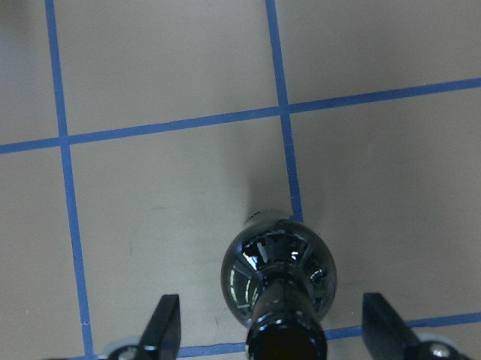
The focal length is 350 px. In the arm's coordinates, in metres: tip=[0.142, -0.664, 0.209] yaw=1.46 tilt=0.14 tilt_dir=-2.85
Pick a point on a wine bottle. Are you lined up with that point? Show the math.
Wine bottle: pixel (278, 262)
Where the gripper would land: (269, 305)
Gap right in the image ≈ 0.006 m
Gap up in the image ≈ 0.014 m
Image right, in the arm's axes = (cos(yaw), sin(yaw)) = (cos(1.46), sin(1.46)) = (0.111, 0.994)
Image up, in the arm's axes = (-sin(yaw), cos(yaw)) = (-0.994, 0.111)
Move = gap right · image right + gap up · image up = 0.006 · (0.111, 0.994) + 0.014 · (-0.994, 0.111) = (-0.013, 0.008) m
Goal = tip + move = (0.142, -0.664) + (-0.013, 0.008) = (0.129, -0.656) m
Length of the move = √((-0.013)² + 0.008²) = 0.015 m
Lined up (within 0.02 m)? 0.015 < 0.02, so yes
